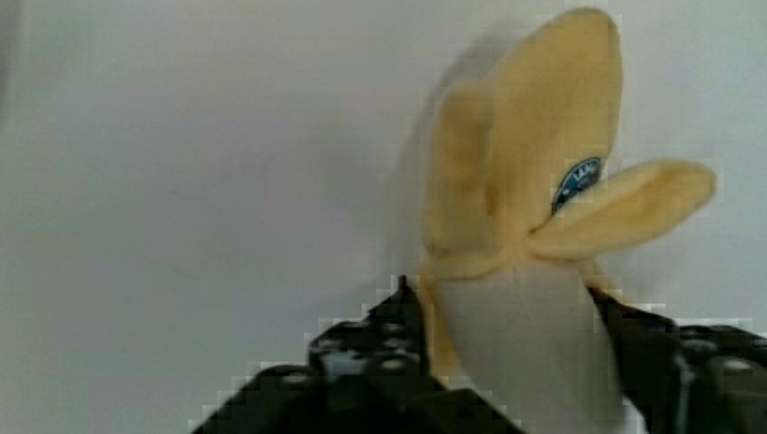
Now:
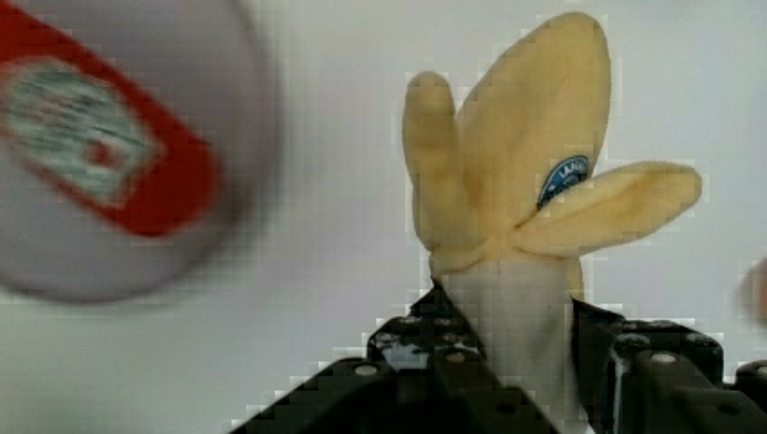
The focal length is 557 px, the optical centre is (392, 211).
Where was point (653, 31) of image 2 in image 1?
out of view
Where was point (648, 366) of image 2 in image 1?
on the gripper
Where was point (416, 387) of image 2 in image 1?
on the gripper
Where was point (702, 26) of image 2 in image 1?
out of view
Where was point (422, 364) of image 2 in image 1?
on the gripper
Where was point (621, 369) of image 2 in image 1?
on the gripper
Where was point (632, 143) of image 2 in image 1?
out of view
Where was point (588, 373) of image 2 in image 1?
on the gripper
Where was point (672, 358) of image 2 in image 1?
on the gripper
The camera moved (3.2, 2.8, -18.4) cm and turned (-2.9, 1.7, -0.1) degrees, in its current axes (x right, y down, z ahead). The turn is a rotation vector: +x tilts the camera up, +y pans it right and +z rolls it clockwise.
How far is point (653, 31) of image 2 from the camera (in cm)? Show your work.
Same point in image 1: out of view, so can't triangulate
Estimated depth: about 34.6 cm
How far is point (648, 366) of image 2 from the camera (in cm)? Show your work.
Same point in image 1: it moves with the camera, so can't triangulate
Estimated depth: about 11.3 cm
